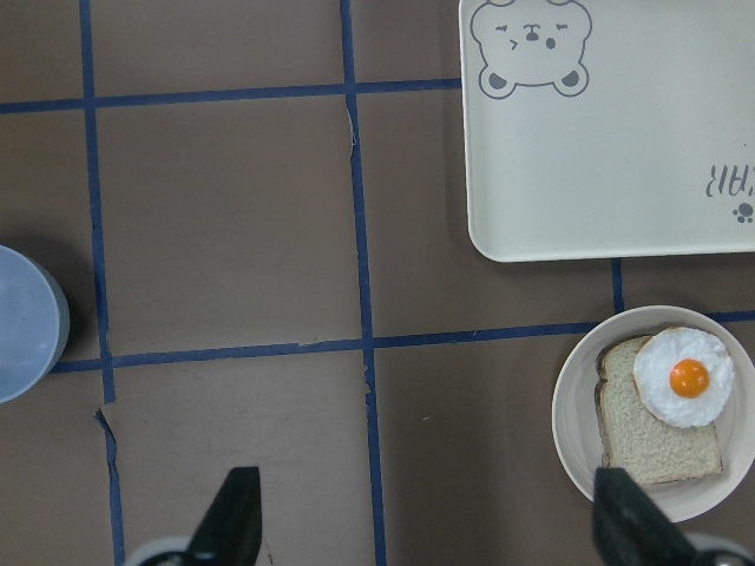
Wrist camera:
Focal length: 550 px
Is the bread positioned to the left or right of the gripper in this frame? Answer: Right
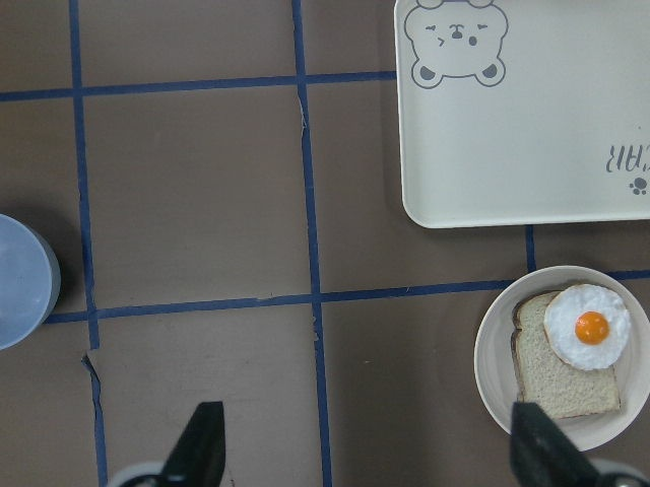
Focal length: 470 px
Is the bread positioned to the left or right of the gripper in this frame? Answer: Right
